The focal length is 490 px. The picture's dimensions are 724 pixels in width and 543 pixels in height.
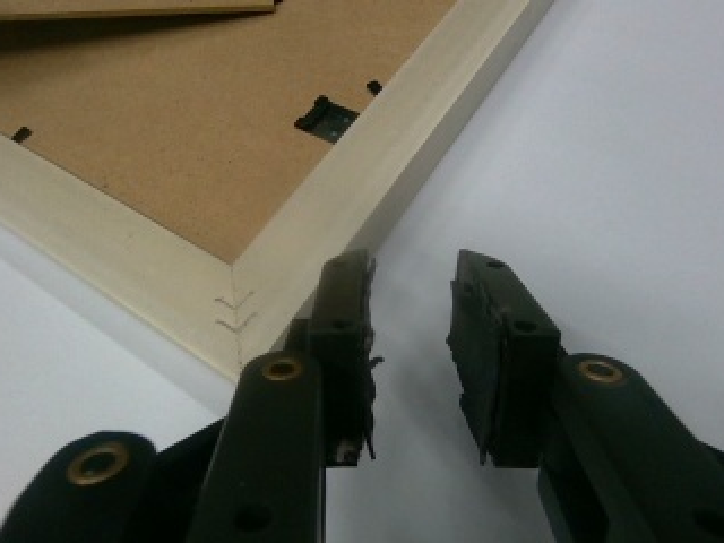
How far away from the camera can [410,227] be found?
0.485 ft

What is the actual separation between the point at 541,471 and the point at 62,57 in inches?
8.25

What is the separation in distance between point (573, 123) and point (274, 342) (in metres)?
0.13

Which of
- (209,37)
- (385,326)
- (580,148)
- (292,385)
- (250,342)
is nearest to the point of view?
(292,385)

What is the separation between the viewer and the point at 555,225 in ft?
0.47

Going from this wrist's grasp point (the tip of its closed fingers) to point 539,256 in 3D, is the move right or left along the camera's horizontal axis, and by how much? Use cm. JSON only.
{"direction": "right", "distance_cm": 4.1}

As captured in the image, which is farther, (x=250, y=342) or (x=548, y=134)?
(x=548, y=134)

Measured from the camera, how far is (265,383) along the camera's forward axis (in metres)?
0.07

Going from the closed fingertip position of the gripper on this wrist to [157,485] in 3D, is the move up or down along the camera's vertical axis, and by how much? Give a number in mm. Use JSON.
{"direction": "down", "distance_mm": 18}

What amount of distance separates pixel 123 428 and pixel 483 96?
150 millimetres

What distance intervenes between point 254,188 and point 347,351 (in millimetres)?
75

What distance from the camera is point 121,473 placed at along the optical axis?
0.177 ft

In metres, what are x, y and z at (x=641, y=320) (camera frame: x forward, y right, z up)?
(0.127, 0.073, -0.013)

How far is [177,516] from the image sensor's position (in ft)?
0.20

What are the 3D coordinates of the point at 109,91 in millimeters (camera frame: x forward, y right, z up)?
(170, -88, 63)

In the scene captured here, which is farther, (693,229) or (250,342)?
(693,229)

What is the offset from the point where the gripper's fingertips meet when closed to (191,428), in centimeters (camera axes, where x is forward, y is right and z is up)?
(0.7, -5.1, -3.2)

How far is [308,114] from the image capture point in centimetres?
14.9

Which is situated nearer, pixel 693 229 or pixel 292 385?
pixel 292 385

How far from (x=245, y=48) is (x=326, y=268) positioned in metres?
0.12

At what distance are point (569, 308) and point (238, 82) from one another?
0.416 ft

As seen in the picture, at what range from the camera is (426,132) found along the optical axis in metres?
0.13

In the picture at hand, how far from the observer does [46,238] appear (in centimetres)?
13.6

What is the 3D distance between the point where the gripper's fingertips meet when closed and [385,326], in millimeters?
22

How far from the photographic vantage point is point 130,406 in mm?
128

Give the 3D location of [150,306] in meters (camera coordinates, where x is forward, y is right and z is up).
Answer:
(0.103, -0.044, -0.007)

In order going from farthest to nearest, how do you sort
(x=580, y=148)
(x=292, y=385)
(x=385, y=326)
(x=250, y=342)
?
1. (x=580, y=148)
2. (x=385, y=326)
3. (x=250, y=342)
4. (x=292, y=385)
